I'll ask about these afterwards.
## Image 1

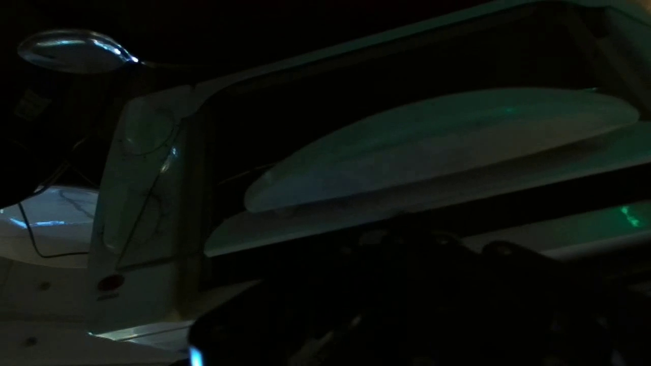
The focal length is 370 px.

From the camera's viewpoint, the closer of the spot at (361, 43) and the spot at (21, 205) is the spot at (361, 43).
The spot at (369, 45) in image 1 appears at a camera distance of 27.4 centimeters.
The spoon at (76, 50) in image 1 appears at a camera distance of 26.2 centimeters.
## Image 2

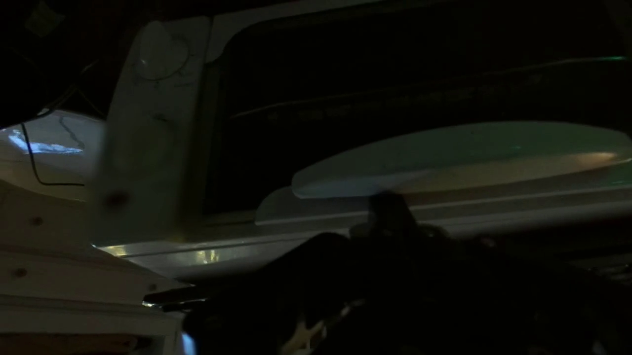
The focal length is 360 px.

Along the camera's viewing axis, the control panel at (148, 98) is 23.8 centimeters out.
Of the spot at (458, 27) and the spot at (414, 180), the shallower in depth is the spot at (414, 180).
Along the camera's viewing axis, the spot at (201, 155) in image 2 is 22.0 centimeters out.
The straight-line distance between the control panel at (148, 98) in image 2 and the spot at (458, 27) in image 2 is 21.2 centimeters.
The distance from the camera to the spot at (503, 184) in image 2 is 16.3 centimeters.
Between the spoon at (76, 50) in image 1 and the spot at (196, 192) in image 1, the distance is 13.6 centimeters.
